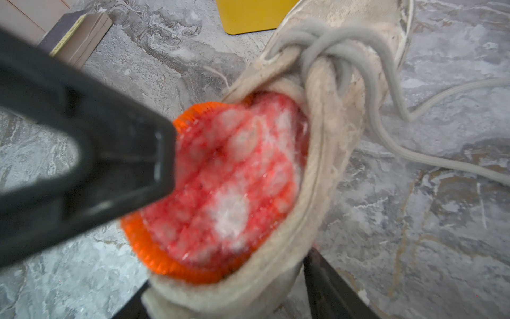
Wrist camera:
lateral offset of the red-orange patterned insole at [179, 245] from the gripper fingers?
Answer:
left: 19 mm
